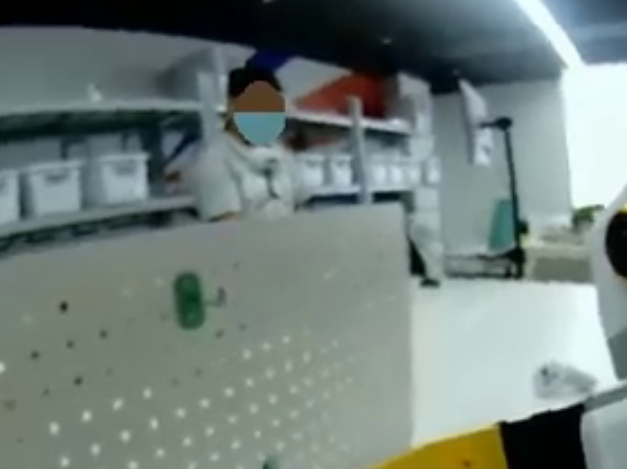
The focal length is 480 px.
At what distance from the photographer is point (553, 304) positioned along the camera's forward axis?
1.485 meters

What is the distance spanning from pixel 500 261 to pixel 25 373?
221.1cm

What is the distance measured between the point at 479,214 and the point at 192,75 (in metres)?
3.572

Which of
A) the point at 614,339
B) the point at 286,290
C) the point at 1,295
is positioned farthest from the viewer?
the point at 286,290

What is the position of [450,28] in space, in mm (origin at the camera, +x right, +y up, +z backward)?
(1298, 1983, -4089)

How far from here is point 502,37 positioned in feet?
14.104

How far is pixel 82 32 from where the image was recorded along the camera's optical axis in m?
2.760

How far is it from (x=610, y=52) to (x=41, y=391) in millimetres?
5794

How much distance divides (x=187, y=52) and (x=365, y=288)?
337.2 cm

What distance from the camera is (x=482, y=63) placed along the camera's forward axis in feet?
16.241

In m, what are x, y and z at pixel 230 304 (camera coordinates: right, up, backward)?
(-0.069, -0.057, -0.390)

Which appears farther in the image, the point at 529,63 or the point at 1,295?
the point at 529,63

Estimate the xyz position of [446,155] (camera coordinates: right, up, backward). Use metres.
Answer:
(1.562, 0.963, -5.468)

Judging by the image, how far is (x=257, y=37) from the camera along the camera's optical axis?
3742 mm

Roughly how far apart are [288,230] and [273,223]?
0.072 ft

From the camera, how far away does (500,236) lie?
7.156ft

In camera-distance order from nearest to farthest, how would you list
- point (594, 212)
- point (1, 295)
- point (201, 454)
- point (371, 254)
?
point (1, 295) → point (201, 454) → point (371, 254) → point (594, 212)

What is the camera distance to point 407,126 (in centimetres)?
491.8

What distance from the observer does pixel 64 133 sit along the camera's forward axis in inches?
100.49

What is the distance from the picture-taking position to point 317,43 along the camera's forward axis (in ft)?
13.440

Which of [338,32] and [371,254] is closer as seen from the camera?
[371,254]

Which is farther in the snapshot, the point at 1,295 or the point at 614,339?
the point at 1,295

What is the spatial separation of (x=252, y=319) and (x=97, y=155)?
2.850 m
